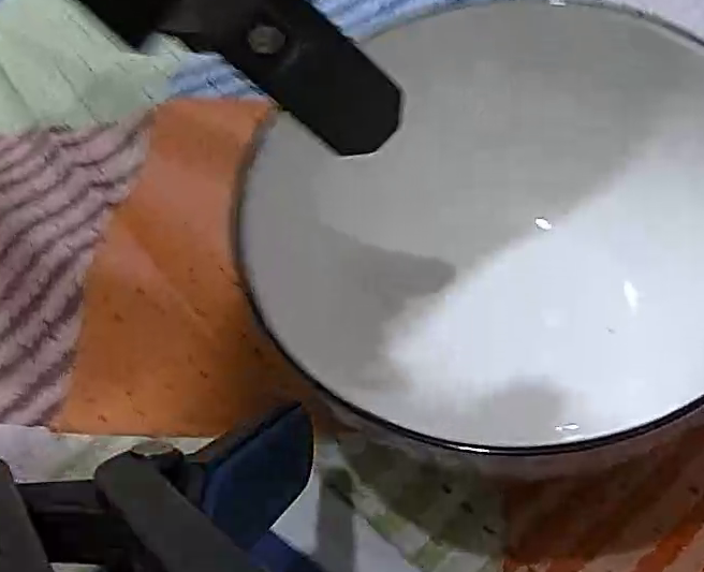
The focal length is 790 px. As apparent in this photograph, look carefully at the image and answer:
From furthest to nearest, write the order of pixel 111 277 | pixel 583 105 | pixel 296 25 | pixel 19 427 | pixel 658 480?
1. pixel 111 277
2. pixel 19 427
3. pixel 583 105
4. pixel 658 480
5. pixel 296 25

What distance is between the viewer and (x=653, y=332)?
17.6cm

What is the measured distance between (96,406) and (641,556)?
14.7cm

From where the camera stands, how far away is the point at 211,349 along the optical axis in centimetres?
21.8

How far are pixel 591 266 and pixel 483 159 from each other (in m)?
0.040

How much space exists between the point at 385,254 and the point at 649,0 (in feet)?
0.517

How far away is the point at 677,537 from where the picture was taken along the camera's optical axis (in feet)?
0.538

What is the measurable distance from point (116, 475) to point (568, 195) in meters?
0.147

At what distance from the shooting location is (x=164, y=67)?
0.967 ft

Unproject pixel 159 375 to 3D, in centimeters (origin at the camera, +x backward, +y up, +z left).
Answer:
(-21.7, -2.5, 5.4)

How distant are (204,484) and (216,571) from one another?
1.26 inches

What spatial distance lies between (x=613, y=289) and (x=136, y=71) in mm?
201

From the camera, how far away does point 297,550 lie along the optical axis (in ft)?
0.594

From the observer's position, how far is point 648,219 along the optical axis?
188 mm

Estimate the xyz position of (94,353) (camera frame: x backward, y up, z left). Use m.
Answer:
(-0.224, -0.020, 0.075)

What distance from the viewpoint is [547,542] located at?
0.559 feet

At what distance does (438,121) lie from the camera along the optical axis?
0.200 meters

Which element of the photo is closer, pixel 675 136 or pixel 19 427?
pixel 675 136

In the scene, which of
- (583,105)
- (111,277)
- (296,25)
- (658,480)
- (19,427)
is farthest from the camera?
(111,277)

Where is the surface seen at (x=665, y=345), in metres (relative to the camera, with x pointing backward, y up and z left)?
(-0.169, -0.014, -0.069)

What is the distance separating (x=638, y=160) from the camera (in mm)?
190

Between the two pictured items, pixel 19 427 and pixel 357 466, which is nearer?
pixel 357 466

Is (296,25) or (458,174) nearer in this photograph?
(296,25)
